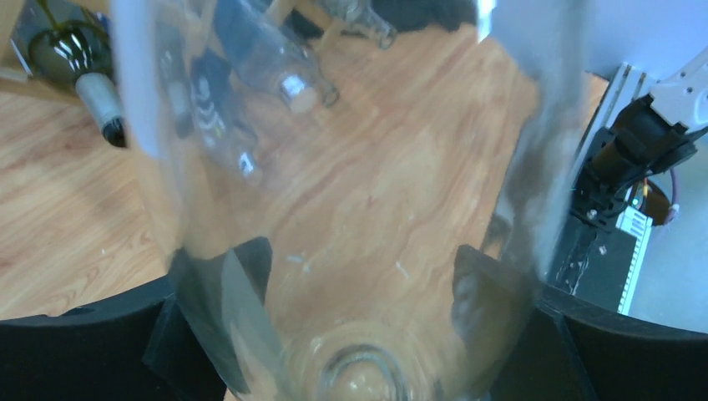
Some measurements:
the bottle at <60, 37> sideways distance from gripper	26.8 cm to the left.
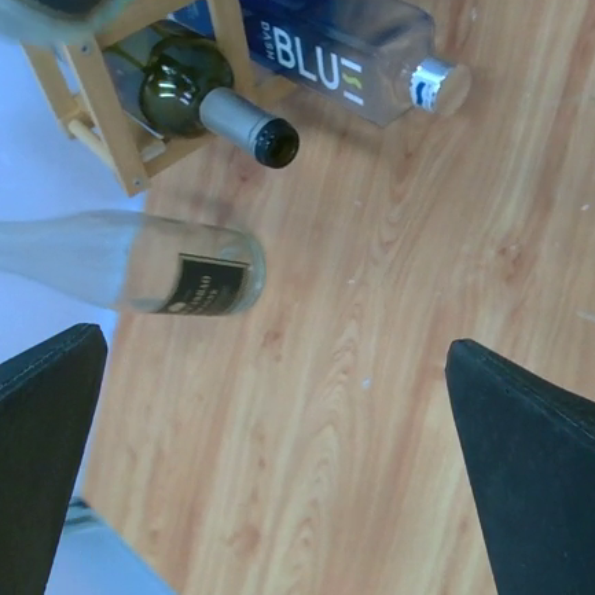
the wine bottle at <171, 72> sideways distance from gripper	7.5 cm to the left.
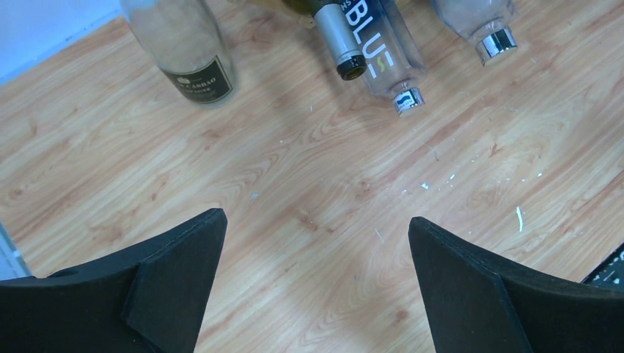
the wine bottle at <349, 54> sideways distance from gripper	2.7 cm to the right.
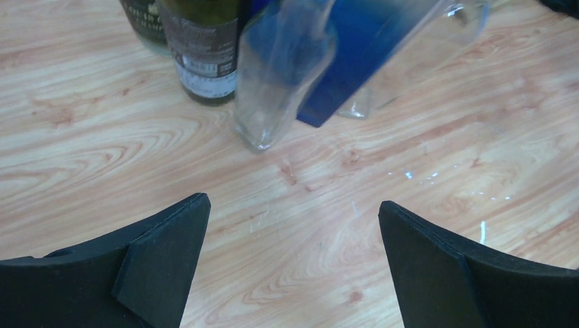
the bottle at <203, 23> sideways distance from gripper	6.5 cm to the left.
